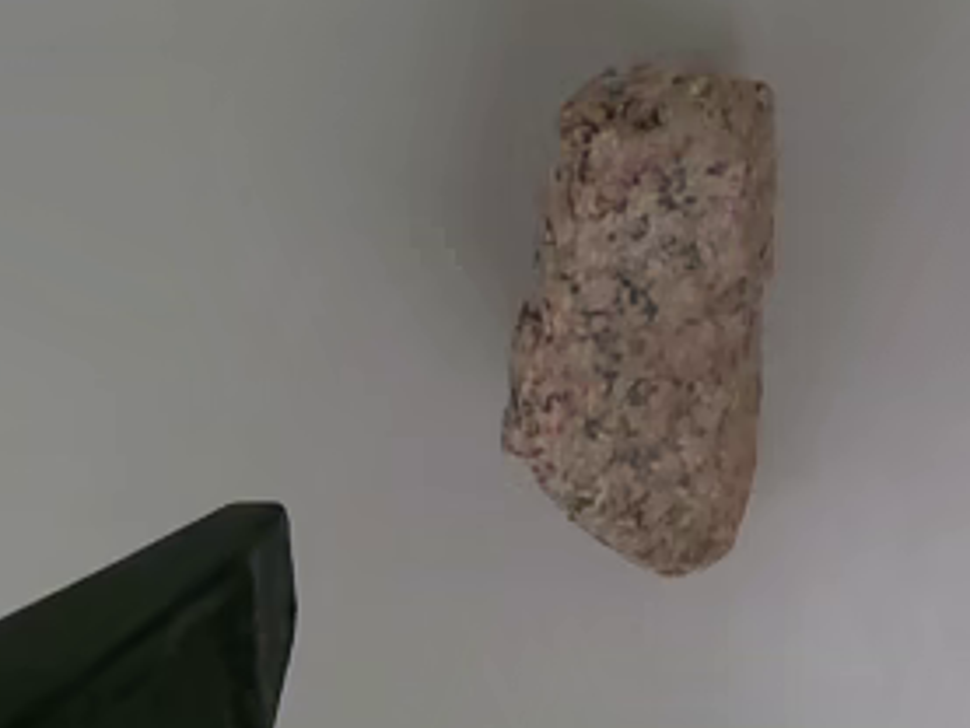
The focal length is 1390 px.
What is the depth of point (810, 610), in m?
0.202
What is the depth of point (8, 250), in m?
0.197
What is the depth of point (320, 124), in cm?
18.8
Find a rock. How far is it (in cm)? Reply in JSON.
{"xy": [635, 369], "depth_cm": 15.9}
